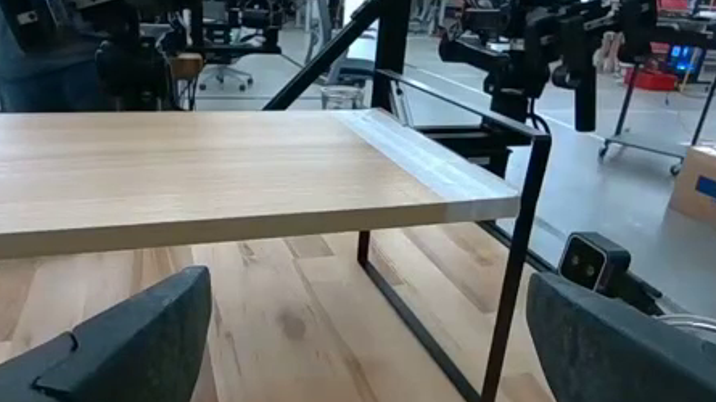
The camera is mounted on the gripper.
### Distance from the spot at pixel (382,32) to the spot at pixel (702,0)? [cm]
About 272.8 centimetres.

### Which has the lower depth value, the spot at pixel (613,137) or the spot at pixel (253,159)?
The spot at pixel (253,159).

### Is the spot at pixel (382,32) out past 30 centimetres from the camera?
Yes.

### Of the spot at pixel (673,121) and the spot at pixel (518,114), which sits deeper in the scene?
The spot at pixel (673,121).

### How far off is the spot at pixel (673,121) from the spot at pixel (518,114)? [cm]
About 344.7 centimetres.

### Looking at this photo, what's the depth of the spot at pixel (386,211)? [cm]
About 27.1 centimetres.

